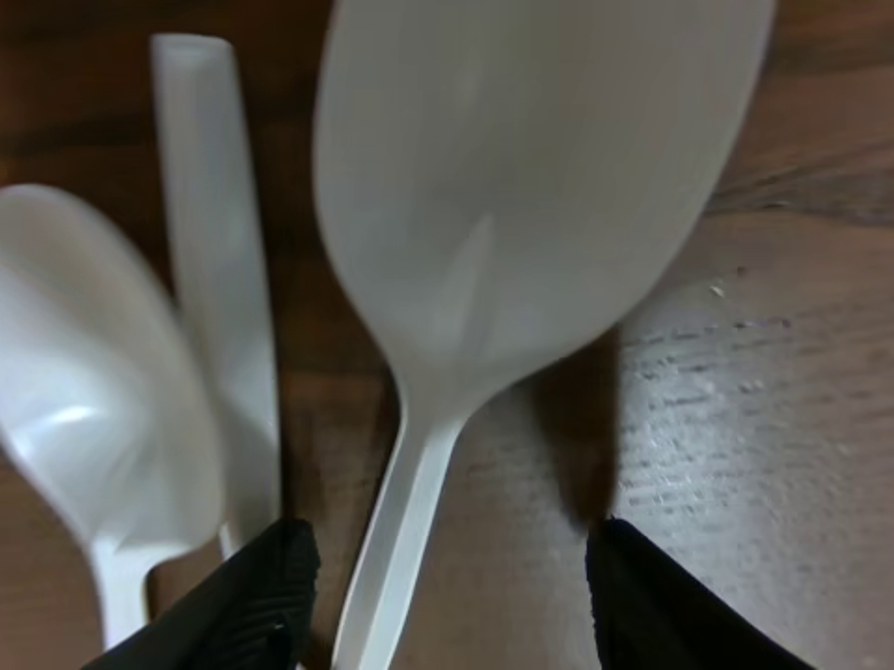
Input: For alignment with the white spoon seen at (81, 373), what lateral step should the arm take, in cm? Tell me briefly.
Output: Roughly 4.7 cm to the left.
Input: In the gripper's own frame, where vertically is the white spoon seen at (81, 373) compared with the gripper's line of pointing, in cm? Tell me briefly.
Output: A correction of 3.2 cm up.
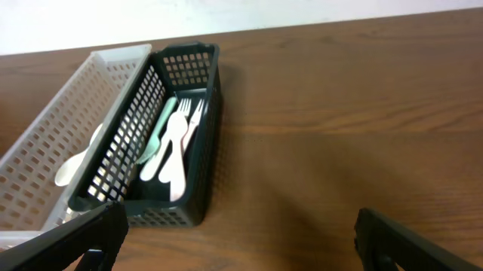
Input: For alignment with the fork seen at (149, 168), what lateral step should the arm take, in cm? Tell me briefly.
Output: Roughly 13.0 cm to the left.
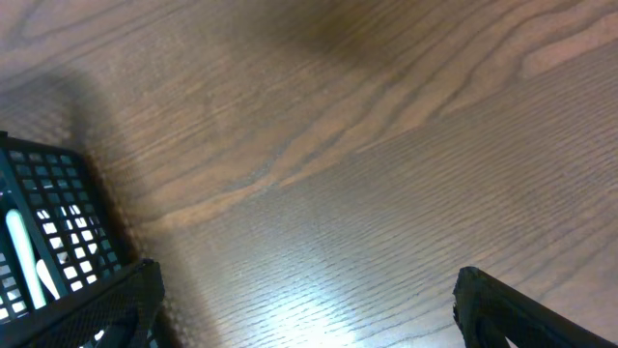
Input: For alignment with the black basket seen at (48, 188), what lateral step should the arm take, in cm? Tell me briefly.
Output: Roughly 20.5 cm to the left.
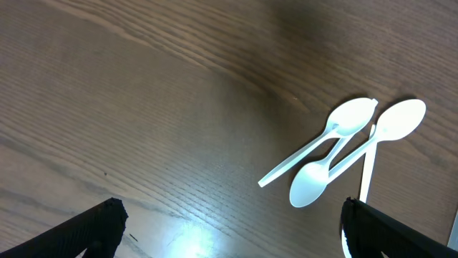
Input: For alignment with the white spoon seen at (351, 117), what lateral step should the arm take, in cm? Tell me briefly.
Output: Roughly 15.1 cm to the right.
